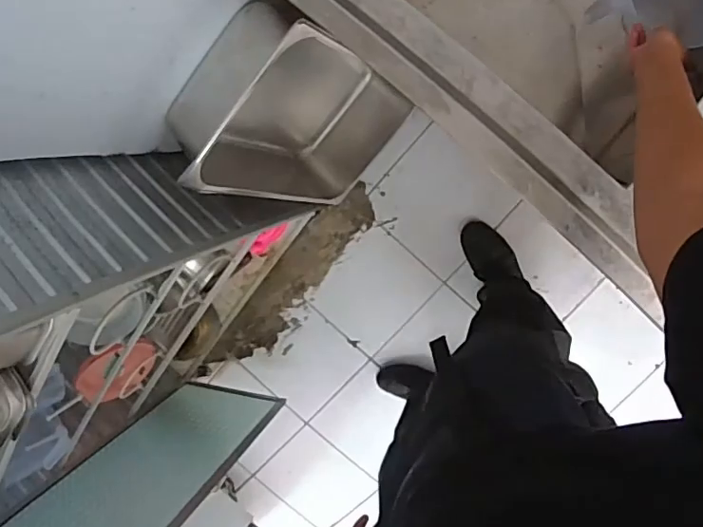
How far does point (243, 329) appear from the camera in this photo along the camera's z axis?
1661 millimetres

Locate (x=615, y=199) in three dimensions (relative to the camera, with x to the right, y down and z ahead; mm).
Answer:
(290, -68, 594)

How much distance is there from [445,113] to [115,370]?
74.8 cm

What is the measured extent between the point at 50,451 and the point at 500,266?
1143 mm

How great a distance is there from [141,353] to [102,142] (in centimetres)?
57.1

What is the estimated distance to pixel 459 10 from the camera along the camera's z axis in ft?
2.85

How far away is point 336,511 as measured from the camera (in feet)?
5.58

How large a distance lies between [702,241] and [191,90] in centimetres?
78.1

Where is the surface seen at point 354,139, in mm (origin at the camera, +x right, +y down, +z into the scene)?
(5, -289, 1342)

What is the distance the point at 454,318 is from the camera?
1529 mm

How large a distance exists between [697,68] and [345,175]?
0.86 meters

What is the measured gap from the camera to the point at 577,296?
55.68 inches

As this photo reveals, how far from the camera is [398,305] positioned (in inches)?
61.81

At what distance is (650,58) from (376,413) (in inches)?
49.34

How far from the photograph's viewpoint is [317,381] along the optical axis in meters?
1.65

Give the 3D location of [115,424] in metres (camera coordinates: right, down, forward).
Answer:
(-0.582, 0.402, 1.311)

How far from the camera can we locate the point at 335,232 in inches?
61.30

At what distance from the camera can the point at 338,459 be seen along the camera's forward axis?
5.420 ft
